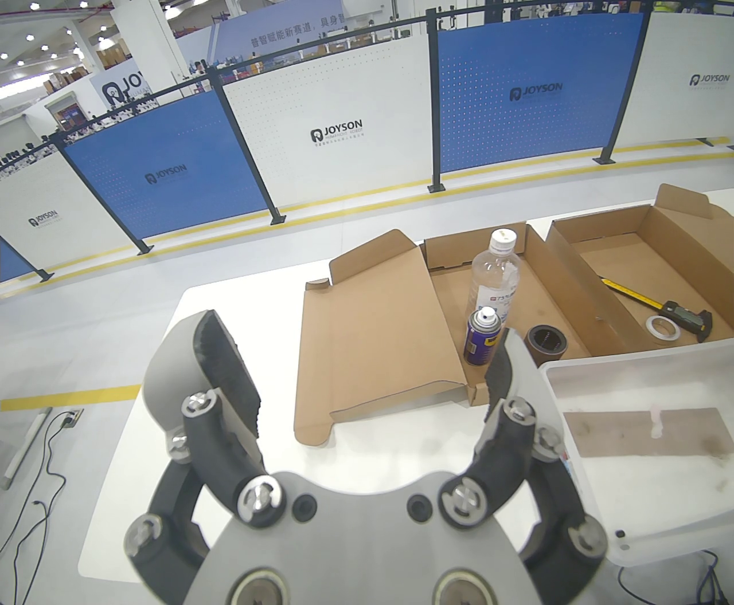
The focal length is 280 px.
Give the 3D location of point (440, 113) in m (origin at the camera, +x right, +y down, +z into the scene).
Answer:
(0.599, -1.529, 2.022)

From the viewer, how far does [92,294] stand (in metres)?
2.389

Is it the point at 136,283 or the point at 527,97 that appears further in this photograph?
the point at 136,283

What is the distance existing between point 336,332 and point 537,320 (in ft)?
1.166

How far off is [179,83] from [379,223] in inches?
69.39

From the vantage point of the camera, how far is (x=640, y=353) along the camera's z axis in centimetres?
30.8

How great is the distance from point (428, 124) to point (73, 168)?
9.903ft

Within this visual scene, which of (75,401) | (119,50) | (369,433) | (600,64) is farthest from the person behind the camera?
(119,50)

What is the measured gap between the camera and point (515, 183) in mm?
2211

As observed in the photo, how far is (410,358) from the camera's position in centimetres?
41.6

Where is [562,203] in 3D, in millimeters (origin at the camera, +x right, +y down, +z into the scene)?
(1454, -807, 1918)

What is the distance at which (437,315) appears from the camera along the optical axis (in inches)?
17.13

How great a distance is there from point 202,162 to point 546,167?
2.913 meters

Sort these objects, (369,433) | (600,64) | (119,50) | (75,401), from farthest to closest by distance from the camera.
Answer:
1. (119,50)
2. (600,64)
3. (75,401)
4. (369,433)

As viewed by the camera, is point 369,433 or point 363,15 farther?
point 363,15

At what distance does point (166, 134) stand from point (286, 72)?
1.073 meters

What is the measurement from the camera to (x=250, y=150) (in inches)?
85.74

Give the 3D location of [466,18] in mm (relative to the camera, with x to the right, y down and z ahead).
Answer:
(685, -1949, 1650)

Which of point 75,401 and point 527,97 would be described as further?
point 527,97

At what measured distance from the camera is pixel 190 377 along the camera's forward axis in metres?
0.088

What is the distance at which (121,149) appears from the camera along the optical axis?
2.100m

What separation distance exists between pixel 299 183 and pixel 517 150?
6.177 ft

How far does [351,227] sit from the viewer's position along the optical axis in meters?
2.238
